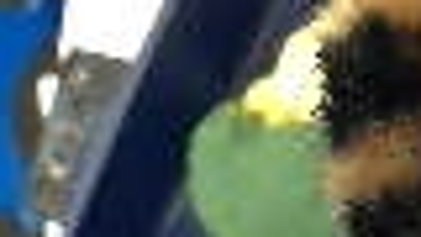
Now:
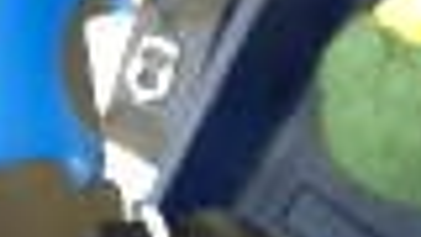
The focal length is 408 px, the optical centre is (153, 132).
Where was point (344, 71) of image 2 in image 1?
[202, 151]
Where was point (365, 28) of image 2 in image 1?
[224, 114]
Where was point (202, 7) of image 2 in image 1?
[105, 92]
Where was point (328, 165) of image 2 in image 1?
[208, 232]
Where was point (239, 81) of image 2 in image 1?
[120, 164]
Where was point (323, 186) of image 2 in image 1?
out of view
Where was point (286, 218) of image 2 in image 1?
out of view
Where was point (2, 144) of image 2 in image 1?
out of view
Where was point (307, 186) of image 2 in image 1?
out of view
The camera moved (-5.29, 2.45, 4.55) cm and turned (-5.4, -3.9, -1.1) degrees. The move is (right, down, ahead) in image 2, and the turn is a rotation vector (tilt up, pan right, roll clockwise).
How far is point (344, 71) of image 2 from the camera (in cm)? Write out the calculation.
In image 1: (202, 151)
Lens distortion: too large to triangulate
Depth by eye ≈ 19.8 cm
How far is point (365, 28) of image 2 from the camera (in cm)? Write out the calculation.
In image 1: (224, 114)
Lens distortion: too large to triangulate
Depth by eye ≈ 19.8 cm
